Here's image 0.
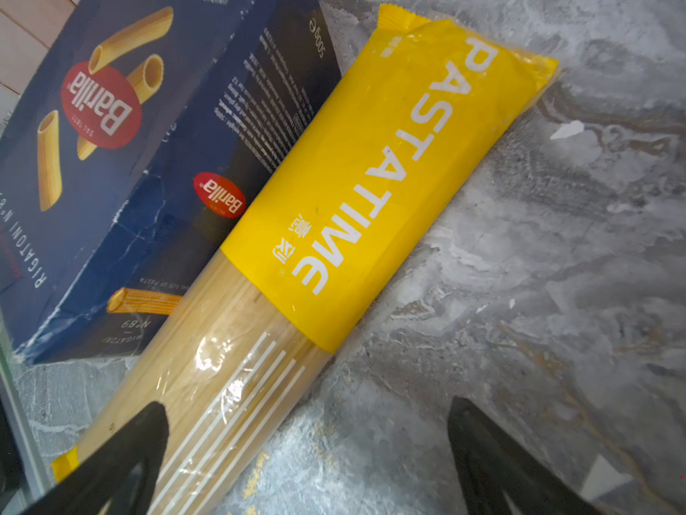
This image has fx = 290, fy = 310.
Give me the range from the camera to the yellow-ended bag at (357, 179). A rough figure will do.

131 mm

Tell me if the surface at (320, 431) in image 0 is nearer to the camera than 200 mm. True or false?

true

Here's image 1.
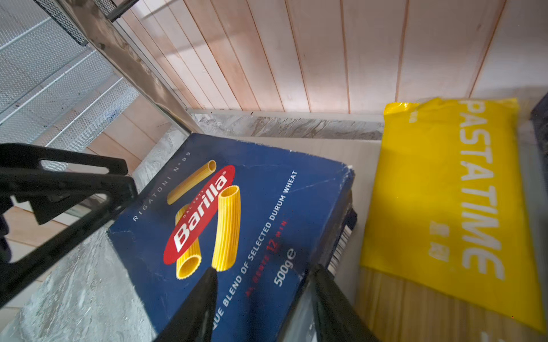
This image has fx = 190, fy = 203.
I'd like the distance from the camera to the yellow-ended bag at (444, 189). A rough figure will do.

128 mm

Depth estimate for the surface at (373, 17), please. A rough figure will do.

235 mm

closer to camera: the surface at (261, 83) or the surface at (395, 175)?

the surface at (395, 175)

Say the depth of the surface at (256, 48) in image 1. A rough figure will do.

356 mm

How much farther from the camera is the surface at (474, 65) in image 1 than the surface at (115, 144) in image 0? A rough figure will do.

105 mm

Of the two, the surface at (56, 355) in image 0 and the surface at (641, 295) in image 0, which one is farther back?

the surface at (641, 295) in image 0

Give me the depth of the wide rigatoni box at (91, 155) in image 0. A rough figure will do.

121 mm

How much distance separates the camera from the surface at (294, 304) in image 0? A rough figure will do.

124 mm

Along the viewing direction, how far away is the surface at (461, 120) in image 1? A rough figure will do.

148 mm

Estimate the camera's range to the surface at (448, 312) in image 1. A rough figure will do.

100 mm

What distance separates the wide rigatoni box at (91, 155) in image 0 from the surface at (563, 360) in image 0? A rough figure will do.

221 mm

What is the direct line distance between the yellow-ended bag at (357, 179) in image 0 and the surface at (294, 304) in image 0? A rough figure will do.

59 mm

